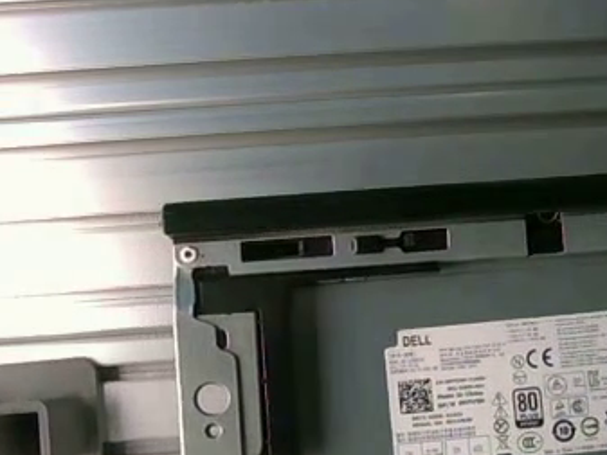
depth from camera for the surface at <74, 94>
Answer in cm. Round it. Leave out the unit.
Answer: 40
What distance is the surface at <562, 330> from the camera at in cm? Round it. Leave out the unit.
Answer: 21
Can you tell me which is farther away, the surface at <339, 288> or the surface at <290, 128>?
Answer: surface at <290, 128>
Which of the surface at <490, 169> and the surface at <175, 231> is at the greater distance from the camera?
Answer: surface at <490, 169>
I'd like the distance from the camera to the surface at <209, 349>. Answer in cm. Round it. Leave out the unit.
Answer: 20
